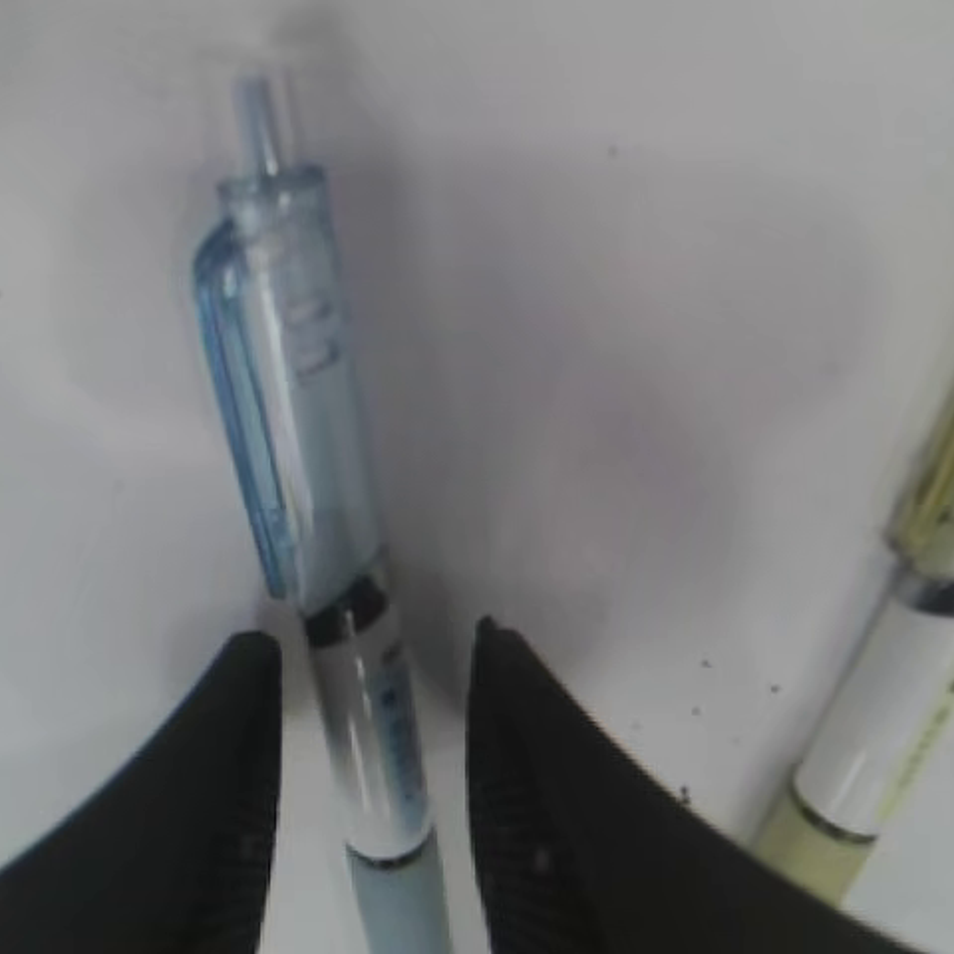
> The white-and-olive pen near column 915, row 658, left of the hand or right of it?
My answer: right.
> Sideways and up-down adjustment to point the claw at the blue pen near column 320, row 599 in inches?
About 0.3 in left and 0.6 in up.
